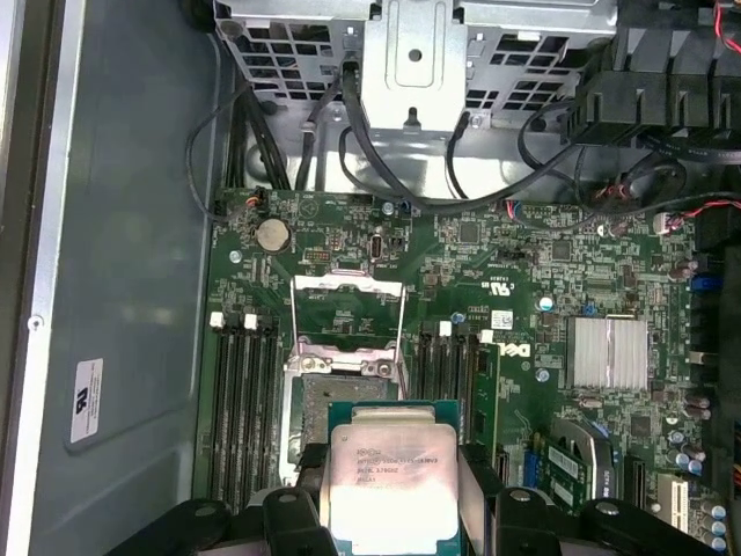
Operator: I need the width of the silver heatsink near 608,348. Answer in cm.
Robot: The width of the silver heatsink near 608,348 is 4.6 cm.
